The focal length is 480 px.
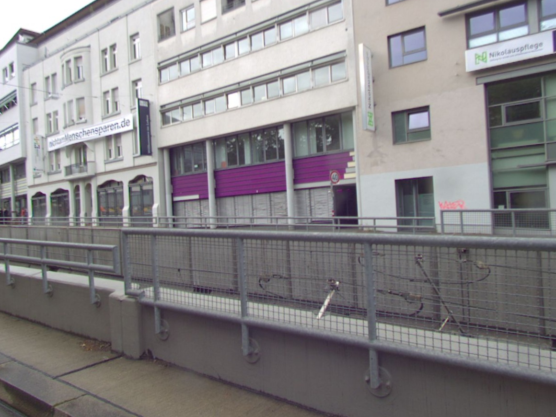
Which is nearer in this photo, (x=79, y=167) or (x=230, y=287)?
(x=230, y=287)

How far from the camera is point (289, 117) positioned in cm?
2706

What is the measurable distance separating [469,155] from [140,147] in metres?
21.9

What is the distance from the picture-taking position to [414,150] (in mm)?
23020

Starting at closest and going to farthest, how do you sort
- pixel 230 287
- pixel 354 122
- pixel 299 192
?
1. pixel 230 287
2. pixel 354 122
3. pixel 299 192

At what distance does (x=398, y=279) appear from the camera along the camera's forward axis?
1127cm

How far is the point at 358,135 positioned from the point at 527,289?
622 inches

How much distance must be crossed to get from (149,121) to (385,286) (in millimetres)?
27134

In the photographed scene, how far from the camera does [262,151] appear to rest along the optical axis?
102ft

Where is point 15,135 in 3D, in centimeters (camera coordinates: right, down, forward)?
(-2690, -730, 4721)

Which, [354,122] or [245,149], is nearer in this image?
[354,122]

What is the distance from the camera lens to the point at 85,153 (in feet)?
132

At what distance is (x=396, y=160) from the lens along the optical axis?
23.5 meters

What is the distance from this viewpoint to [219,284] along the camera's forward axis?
14683 millimetres

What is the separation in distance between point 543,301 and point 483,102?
546 inches

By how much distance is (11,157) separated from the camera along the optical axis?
4780 cm

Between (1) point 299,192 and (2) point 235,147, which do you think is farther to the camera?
(2) point 235,147

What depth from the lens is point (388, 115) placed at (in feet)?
77.8

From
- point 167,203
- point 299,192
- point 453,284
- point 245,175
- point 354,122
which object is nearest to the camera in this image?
point 453,284

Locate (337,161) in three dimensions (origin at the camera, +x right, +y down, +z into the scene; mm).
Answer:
(3200, -2495, 26209)

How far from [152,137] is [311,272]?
2480 cm

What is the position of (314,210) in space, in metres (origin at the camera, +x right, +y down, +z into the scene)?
(2.03, 0.08, 27.25)

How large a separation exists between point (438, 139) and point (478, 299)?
13.5 meters
